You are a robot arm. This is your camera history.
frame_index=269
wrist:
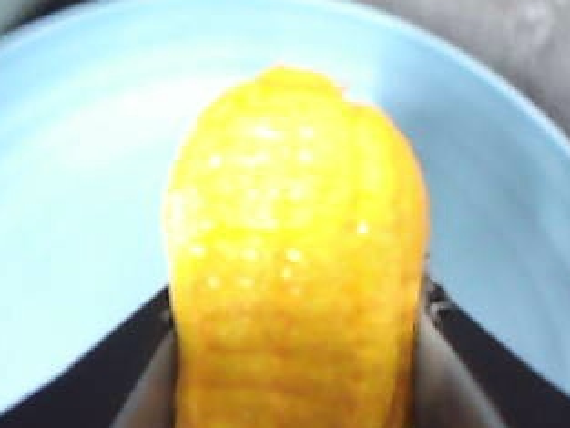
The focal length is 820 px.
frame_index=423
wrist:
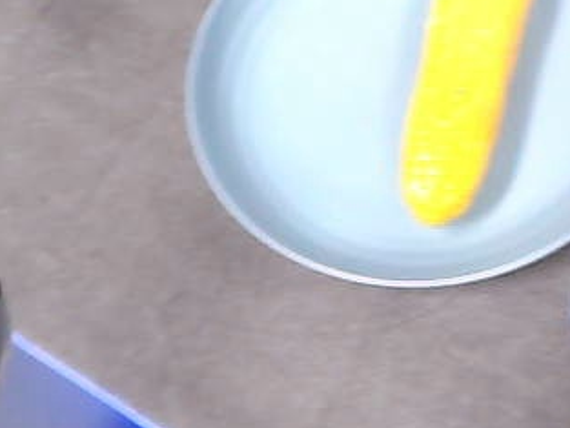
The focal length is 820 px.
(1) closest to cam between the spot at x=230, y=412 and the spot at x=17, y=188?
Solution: the spot at x=230, y=412
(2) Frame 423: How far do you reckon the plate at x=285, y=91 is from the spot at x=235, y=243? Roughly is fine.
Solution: approximately 0.07 m
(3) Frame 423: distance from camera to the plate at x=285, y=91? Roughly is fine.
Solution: approximately 0.37 m
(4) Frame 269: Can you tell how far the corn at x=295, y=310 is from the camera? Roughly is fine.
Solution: approximately 0.10 m
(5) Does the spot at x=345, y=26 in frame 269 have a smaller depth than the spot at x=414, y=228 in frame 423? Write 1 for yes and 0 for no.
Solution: 1
